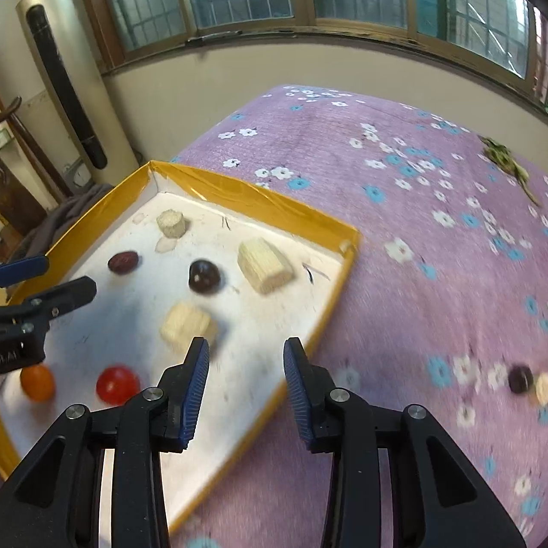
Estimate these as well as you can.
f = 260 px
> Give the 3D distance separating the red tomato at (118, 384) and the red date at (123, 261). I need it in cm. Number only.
11.2
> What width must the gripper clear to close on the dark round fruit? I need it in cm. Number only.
2.4
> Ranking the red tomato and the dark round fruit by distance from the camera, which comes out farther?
dark round fruit
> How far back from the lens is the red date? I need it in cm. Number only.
21.7
